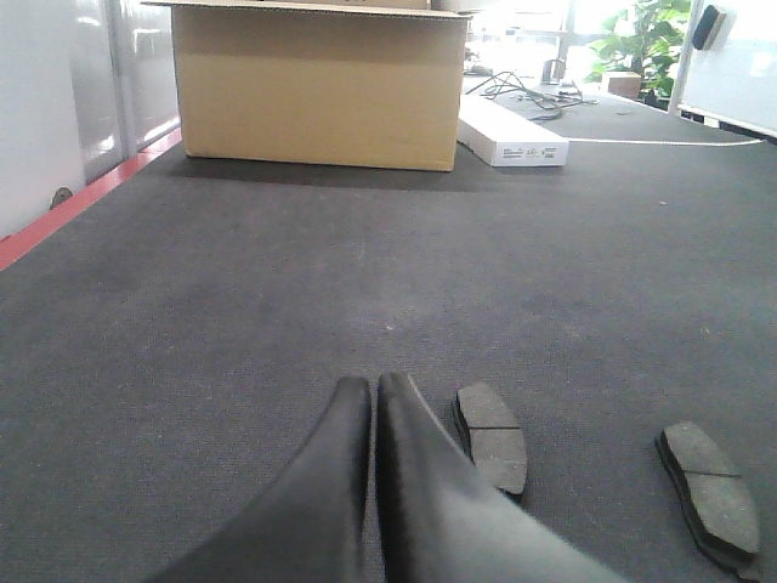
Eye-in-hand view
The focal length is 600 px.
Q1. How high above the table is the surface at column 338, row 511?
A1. It's 19.5 cm up.

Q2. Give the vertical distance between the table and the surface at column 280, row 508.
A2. Its height is 19.4 cm.

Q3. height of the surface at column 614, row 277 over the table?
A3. It's 0.0 cm up.

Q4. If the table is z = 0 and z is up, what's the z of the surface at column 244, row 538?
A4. Its height is 19.6 cm.

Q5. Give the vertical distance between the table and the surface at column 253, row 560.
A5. It's 19.8 cm up.

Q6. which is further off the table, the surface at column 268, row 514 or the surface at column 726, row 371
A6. It's the surface at column 268, row 514.

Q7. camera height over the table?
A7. The camera is at 25.2 cm.

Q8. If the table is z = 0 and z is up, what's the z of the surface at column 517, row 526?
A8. It's 19.6 cm up.

